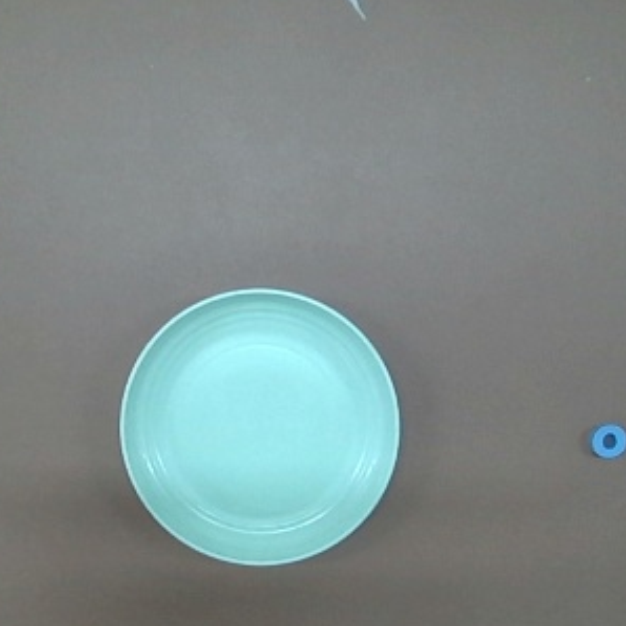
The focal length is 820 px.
(1) Width of the green plate please. (Unit: centimeters)
Solution: Approx. 19.6 centimeters
(2) Please tell me the depth of the green plate as seen from the camera. (Unit: centimeters)
Solution: Approx. 59.3 centimeters
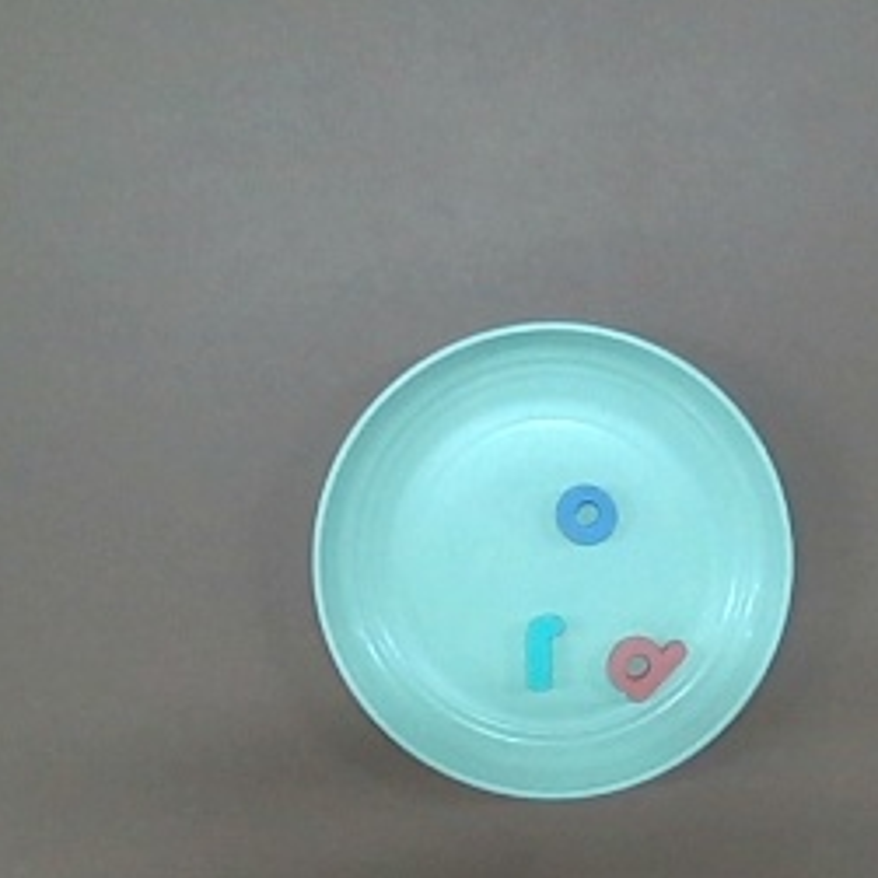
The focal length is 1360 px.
(3) Please tell me the depth of the green plate as seen from the camera. (Unit: centimeters)
Solution: Approx. 57.3 centimeters
